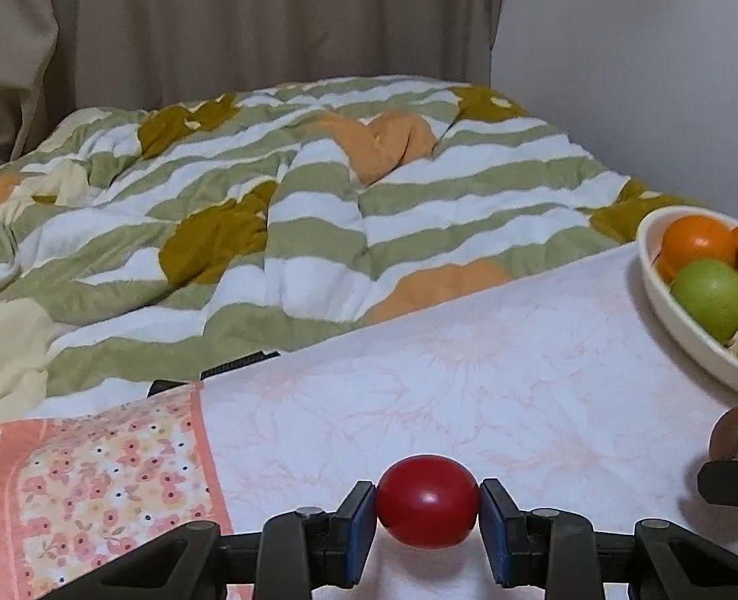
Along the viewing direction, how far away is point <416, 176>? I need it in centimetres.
Close to 79.4 centimetres.
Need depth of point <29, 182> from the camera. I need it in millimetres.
751 millimetres, roughly.
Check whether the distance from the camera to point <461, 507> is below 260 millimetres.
Yes.
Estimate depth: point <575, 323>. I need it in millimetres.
It's about 280 millimetres away.
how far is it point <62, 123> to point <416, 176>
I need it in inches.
Around 33.1 inches.
